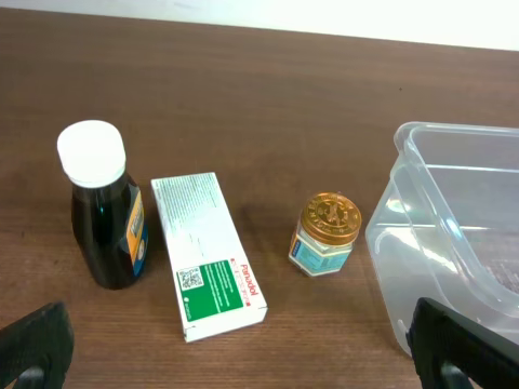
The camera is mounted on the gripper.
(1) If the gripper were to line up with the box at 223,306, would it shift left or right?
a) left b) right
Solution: a
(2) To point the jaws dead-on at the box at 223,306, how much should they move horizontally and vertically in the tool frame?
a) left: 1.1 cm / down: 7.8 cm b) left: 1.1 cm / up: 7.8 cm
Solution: a
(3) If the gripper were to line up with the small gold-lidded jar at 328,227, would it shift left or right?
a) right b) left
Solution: a
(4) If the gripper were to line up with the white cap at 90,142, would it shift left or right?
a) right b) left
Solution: b
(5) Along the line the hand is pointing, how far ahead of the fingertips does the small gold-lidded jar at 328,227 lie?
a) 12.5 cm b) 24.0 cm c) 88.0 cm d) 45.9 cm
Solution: a
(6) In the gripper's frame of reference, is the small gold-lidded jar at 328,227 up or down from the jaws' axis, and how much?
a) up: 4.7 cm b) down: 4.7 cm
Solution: b
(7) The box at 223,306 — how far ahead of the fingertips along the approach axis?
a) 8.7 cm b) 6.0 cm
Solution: a
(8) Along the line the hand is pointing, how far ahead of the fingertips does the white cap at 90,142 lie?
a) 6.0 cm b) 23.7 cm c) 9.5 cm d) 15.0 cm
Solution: c
